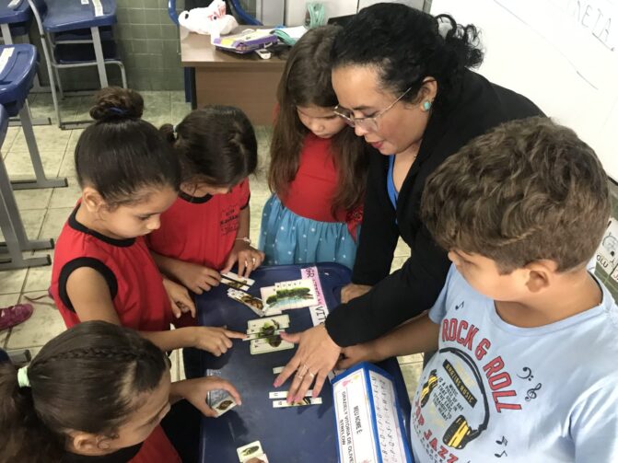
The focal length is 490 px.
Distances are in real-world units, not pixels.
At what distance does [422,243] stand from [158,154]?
65cm

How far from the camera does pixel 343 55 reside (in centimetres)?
108

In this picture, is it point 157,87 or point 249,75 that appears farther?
point 157,87

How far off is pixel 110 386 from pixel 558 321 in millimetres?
773

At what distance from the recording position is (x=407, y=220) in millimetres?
1248

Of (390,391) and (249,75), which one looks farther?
(249,75)

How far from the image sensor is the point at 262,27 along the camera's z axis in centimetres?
363

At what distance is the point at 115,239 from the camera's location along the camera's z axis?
3.99ft

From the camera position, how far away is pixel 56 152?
12.6ft

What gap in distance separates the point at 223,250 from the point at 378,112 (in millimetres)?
772

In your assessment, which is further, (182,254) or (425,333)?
(182,254)

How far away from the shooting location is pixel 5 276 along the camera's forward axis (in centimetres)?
276

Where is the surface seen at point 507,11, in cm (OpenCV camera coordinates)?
(73, -81, 180)

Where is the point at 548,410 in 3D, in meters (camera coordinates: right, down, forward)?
(0.37, 0.28, 0.77)

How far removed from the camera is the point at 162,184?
1173 mm

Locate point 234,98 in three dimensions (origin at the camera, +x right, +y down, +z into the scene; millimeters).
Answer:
(-522, -928, 3443)

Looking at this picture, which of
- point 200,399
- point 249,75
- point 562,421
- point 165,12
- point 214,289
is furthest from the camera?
point 165,12

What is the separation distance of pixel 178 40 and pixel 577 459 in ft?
15.2

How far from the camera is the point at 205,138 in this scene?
4.38 feet

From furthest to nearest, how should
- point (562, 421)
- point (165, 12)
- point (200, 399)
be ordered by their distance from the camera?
point (165, 12) > point (200, 399) > point (562, 421)

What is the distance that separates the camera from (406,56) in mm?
1031

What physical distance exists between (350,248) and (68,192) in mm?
2453

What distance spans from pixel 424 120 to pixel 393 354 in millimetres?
578
